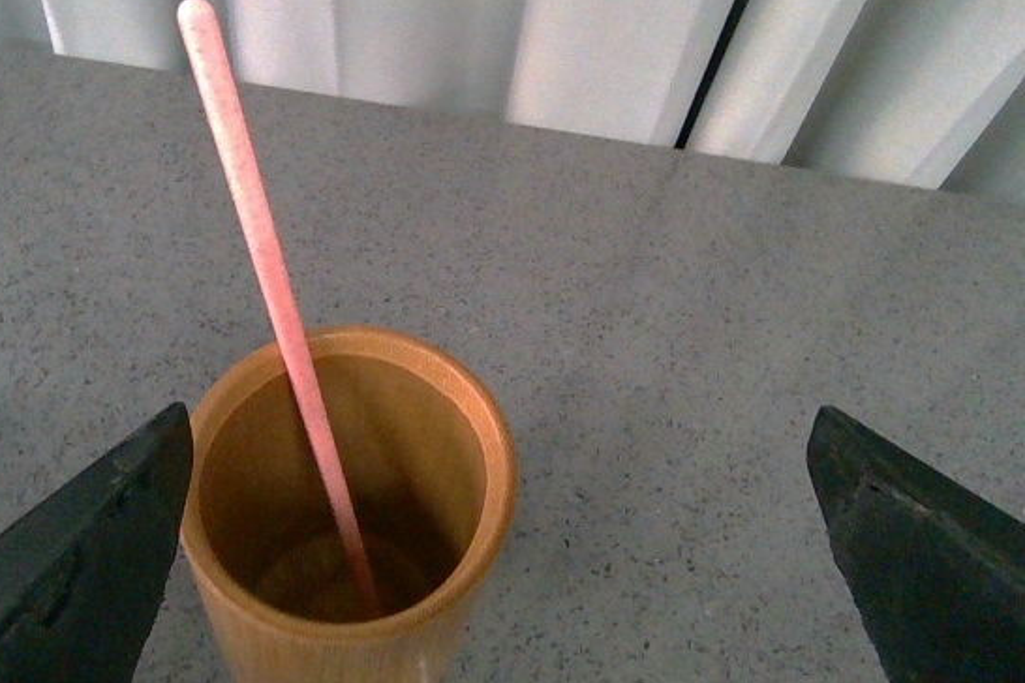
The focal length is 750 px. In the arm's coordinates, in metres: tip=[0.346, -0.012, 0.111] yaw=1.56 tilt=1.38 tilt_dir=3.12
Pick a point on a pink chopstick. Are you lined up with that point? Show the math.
Pink chopstick: at (196, 17)
Going straight down, the gripper lands at: (434, 647)
Gap right in the image ≈ -0.058 m
Gap up in the image ≈ 0.089 m
Image right, in the arm's axes = (cos(yaw), sin(yaw)) = (cos(1.56), sin(1.56)) = (0.011, 1.000)
Image up, in the arm's axes = (-sin(yaw), cos(yaw)) = (-1.000, 0.011)
Move = gap right × image right + gap up × image up = -0.058 × (0.011, 1.000) + 0.089 × (-1.000, 0.011) = (-0.090, -0.057) m
Target = tip + move = (0.346, -0.012) + (-0.090, -0.057) = (0.256, -0.069) m
Length of the move = √((-0.090)² + (-0.057)²) = 0.107 m
Lined up (within 0.02 m)? 0.107 ≥ 0.02, so no
